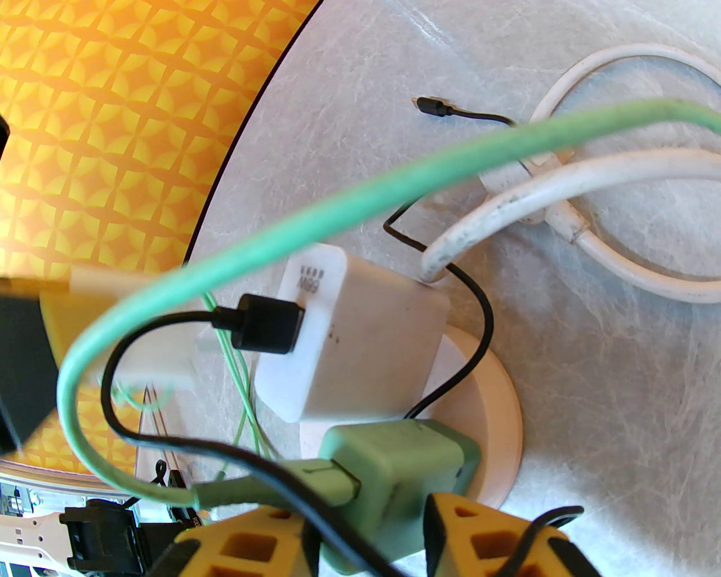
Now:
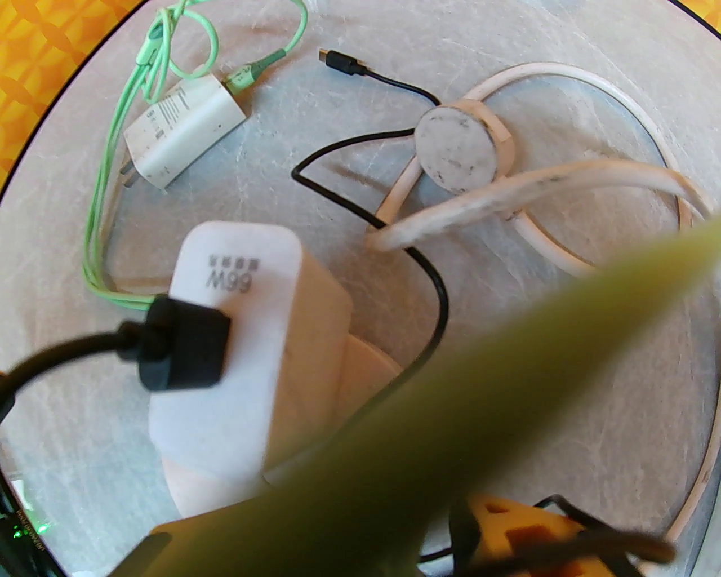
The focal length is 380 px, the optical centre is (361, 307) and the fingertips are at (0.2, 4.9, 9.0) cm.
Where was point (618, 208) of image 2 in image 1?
[704, 210]
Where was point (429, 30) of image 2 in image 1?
[494, 62]
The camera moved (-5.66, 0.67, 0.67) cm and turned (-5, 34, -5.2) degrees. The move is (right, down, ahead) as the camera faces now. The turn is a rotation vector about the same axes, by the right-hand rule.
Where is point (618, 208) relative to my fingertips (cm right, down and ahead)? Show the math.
Match in image 1: (704, 210)
Lens distortion: too large to triangulate
Depth by eye ~ 13.7 cm
Right of the camera ~ 11.7 cm
Down from the camera ~ -4.5 cm
From the fingertips = (right, down, depth) - fingertips = (11.7, -4.5, 13.7) - (0.2, 4.9, 9.0) = (11.5, -9.4, 4.7) cm
Between the fingers? no
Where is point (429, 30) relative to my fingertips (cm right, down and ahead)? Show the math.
Match in image 1: (494, 62)
Lens distortion: too large to triangulate
Depth by eye ~ 17.2 cm
Right of the camera ~ 4.0 cm
Down from the camera ~ -16.2 cm
From the fingertips = (right, down, depth) - fingertips = (4.0, -16.2, 17.2) - (0.2, 4.9, 9.0) = (3.8, -21.1, 8.2) cm
Between the fingers? no
